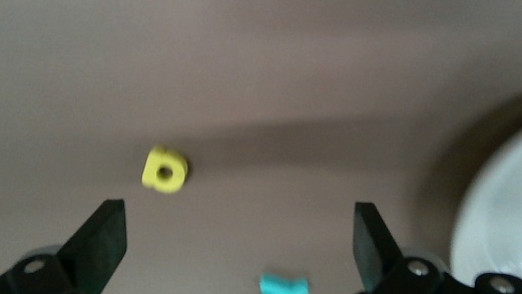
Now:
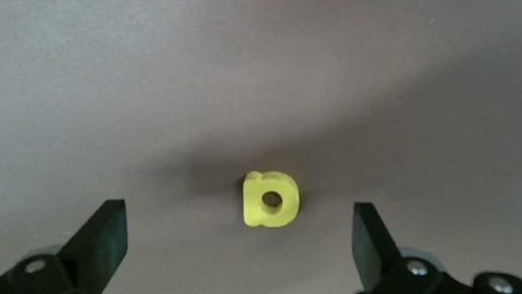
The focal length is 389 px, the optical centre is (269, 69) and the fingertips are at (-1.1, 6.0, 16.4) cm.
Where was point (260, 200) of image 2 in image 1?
[157, 171]
